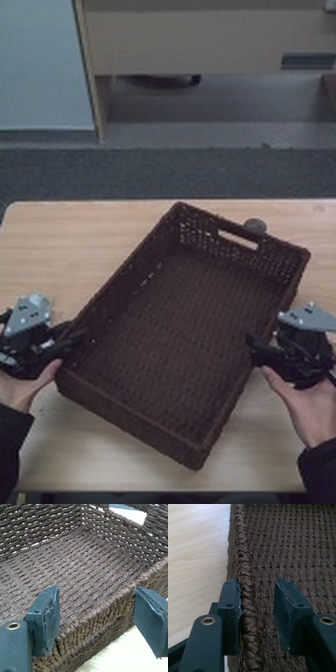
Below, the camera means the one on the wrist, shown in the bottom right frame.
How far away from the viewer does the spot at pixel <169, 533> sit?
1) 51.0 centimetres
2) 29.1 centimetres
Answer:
2
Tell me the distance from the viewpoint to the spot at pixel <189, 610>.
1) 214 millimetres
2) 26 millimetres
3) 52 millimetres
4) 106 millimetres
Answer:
1
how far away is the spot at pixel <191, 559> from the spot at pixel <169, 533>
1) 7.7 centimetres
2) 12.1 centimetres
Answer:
1
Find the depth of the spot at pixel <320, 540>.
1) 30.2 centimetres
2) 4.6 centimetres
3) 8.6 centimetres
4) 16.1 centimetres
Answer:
1
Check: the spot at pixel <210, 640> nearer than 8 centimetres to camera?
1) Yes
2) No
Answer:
1
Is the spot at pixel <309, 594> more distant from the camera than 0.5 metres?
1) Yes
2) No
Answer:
2
